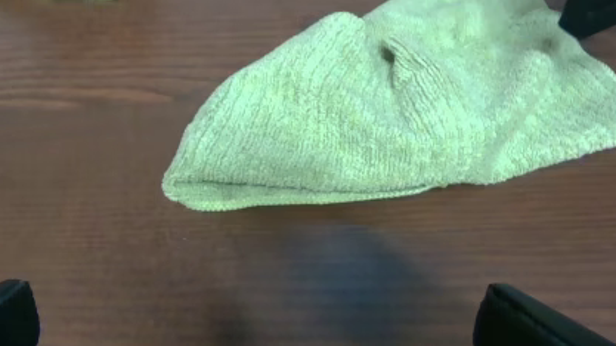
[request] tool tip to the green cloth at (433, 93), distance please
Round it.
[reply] Around 20 cm, I'd say.
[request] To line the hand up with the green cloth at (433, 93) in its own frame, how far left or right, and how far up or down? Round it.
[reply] It's 10 cm to the right and 2 cm down.
